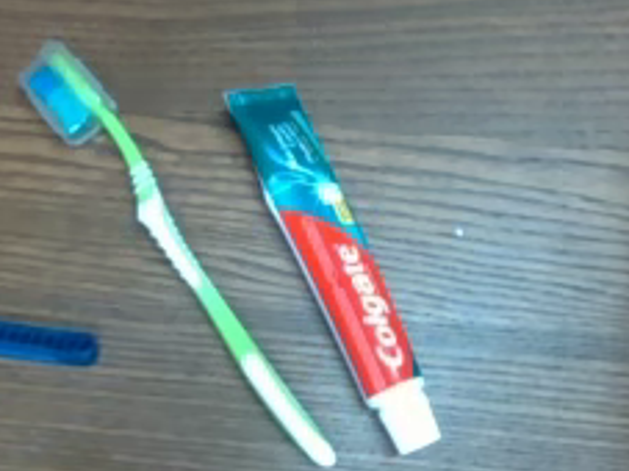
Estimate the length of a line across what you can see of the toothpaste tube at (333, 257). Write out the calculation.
True span ≈ 14.4 cm
Edges: (255, 89), (423, 448)
Span in the image = √((423 - 255)² + (448 - 89)²) = 396 px
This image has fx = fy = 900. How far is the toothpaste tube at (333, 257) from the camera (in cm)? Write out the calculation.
Depth = focal length × true span / span in the image = 900 × 14.4 / 396 = 32.7 cm
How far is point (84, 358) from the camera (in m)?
0.322
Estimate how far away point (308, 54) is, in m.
0.353
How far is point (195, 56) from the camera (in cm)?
35.1
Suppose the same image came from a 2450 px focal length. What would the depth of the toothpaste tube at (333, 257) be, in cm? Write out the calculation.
Depth = focal length × true span / span in the image = 2450 × 14.4 / 396 = 89.1 cm
